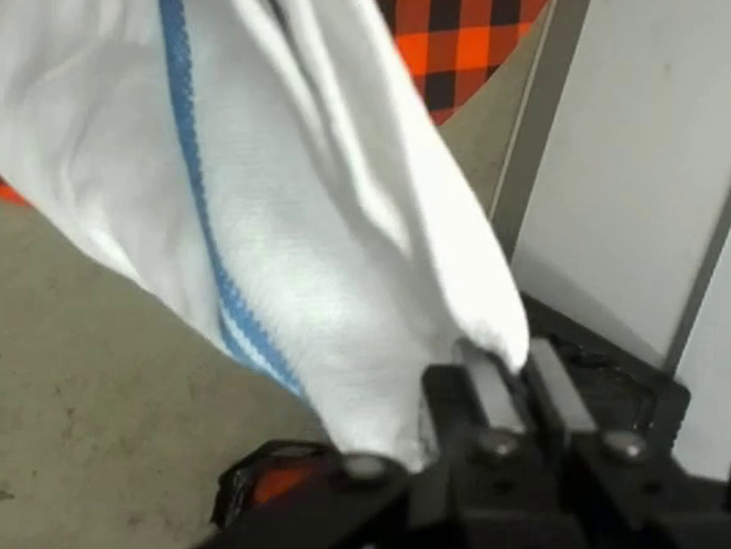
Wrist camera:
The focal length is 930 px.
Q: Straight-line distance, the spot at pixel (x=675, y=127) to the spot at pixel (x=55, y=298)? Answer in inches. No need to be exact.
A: 47 inches.
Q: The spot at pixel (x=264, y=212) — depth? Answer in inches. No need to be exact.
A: 7 inches.
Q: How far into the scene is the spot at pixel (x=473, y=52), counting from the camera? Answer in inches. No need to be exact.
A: 39 inches.
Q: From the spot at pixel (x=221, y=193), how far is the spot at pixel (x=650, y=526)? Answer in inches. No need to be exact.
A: 4 inches.
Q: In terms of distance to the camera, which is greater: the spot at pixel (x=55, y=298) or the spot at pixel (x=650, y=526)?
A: The spot at pixel (x=55, y=298).
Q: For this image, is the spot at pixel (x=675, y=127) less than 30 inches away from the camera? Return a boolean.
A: False
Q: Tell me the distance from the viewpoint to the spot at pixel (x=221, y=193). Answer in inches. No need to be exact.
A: 7 inches.
